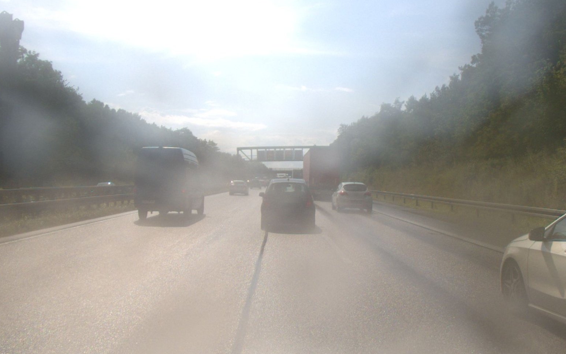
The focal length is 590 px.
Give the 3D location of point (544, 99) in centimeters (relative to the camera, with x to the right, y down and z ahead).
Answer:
(1482, -418, 3318)

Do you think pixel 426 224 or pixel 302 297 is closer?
pixel 302 297

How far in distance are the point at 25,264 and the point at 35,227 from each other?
7.72 m

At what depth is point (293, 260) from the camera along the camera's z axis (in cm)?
1146

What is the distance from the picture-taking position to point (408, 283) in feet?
29.6

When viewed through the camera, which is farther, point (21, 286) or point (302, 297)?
point (21, 286)

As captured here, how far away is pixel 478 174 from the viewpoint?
124 ft

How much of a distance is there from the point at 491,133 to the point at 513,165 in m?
4.40

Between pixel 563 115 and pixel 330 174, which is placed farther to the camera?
pixel 330 174

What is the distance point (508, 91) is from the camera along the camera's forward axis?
121 feet

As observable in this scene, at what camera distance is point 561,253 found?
19.3ft

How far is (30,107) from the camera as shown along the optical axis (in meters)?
79.7

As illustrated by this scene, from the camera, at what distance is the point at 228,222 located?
21530 millimetres

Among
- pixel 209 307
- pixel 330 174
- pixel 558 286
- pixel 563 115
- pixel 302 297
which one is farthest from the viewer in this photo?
pixel 330 174

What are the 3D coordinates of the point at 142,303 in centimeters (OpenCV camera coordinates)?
(-175, 150, 739)

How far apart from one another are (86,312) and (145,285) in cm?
176

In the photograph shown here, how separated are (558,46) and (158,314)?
1538 inches

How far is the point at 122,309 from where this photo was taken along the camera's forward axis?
6892mm

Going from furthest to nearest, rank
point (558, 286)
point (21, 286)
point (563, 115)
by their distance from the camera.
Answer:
point (563, 115) > point (21, 286) > point (558, 286)

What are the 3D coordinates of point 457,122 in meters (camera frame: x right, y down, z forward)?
(16.69, -4.95, 56.35)

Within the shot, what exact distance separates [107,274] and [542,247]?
21.1 feet

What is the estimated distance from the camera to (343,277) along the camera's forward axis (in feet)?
30.7

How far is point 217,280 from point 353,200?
20116 millimetres
